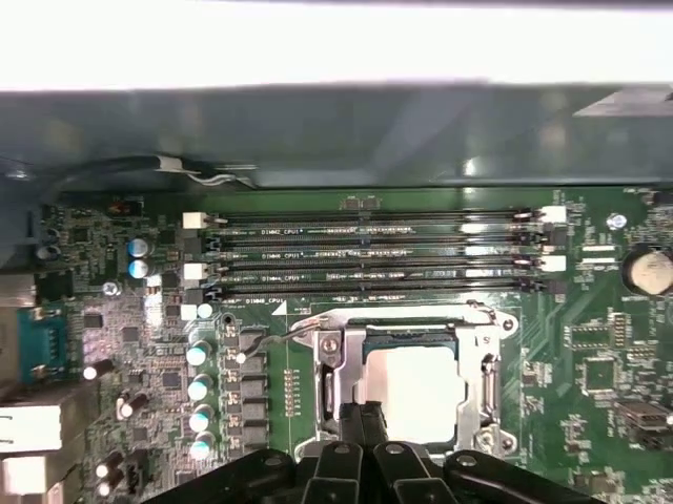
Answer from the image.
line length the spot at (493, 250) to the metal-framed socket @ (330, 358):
0.09 m
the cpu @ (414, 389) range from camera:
0.18 m
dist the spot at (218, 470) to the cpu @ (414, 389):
0.11 m
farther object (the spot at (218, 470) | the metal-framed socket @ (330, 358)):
the metal-framed socket @ (330, 358)
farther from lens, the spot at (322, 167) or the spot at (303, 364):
the spot at (303, 364)
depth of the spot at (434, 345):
0.18 m
